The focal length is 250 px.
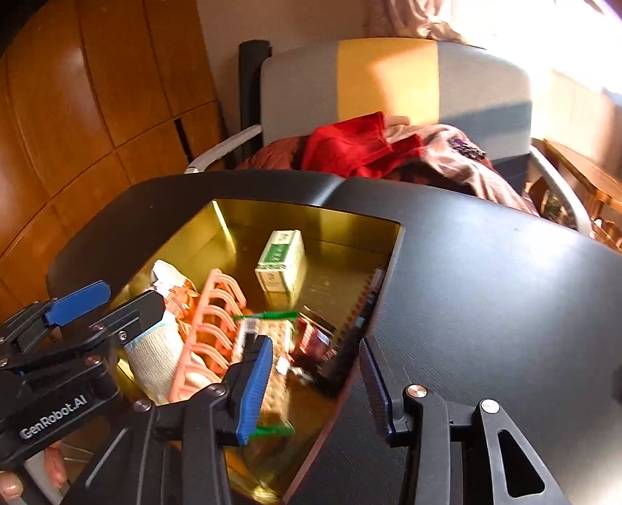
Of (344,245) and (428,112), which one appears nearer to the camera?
(344,245)

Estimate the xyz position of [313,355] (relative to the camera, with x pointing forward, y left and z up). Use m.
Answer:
(0.184, -0.002, -0.079)

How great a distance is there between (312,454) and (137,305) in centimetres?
12.8

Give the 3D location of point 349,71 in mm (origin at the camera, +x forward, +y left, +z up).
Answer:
(779, -141, 692)

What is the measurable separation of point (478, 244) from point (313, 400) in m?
0.290

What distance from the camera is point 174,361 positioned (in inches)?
6.28

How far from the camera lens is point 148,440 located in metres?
0.045

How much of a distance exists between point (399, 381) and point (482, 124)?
949 millimetres

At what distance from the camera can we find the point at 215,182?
0.575m

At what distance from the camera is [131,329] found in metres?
0.096

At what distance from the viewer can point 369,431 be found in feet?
0.520

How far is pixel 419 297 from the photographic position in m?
0.250

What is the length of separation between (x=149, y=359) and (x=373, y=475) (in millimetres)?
195

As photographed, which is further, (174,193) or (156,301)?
(174,193)

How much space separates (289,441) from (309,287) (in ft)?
0.527

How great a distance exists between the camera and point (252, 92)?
1.048 m

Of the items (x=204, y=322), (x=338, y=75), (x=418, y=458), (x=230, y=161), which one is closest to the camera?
(x=418, y=458)

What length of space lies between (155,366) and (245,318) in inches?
3.61

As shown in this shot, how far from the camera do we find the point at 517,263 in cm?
26.1

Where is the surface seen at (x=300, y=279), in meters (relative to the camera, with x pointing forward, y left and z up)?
(0.284, 0.012, -0.030)

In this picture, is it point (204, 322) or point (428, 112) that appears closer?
point (204, 322)

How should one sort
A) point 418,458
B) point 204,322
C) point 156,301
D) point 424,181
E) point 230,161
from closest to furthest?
point 418,458
point 156,301
point 204,322
point 424,181
point 230,161

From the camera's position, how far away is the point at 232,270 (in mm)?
312
